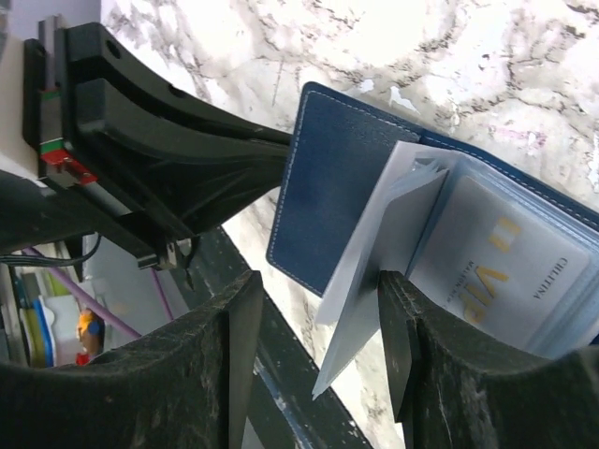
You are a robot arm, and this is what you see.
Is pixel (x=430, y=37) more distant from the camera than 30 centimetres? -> No
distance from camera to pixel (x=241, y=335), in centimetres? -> 11.3
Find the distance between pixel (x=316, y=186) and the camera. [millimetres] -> 195
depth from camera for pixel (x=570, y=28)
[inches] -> 4.9
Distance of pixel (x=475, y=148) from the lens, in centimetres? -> 15.6
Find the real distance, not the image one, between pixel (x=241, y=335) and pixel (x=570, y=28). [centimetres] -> 14.2
